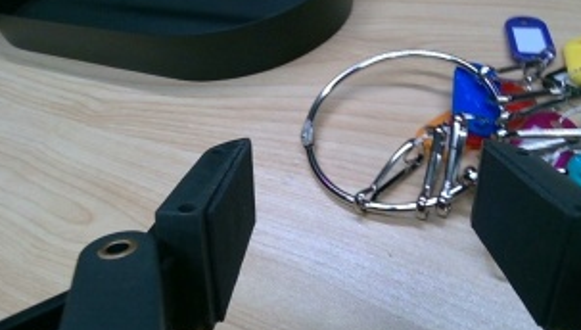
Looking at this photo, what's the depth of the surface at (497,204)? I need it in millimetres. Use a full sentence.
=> The range from the camera to the surface at (497,204) is 90 millimetres.
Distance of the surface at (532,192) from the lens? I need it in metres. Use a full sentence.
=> The z-distance from the camera to the surface at (532,192) is 0.076 metres.
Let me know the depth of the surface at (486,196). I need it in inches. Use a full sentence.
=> Relative to the camera, the surface at (486,196) sits at a depth of 3.7 inches.
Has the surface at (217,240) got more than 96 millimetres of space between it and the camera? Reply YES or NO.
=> NO.
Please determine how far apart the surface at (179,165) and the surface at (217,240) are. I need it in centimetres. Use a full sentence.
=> In the real scene, the surface at (179,165) and the surface at (217,240) are separated by 12.6 centimetres, point to point.
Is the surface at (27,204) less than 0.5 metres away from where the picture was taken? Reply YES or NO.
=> YES.
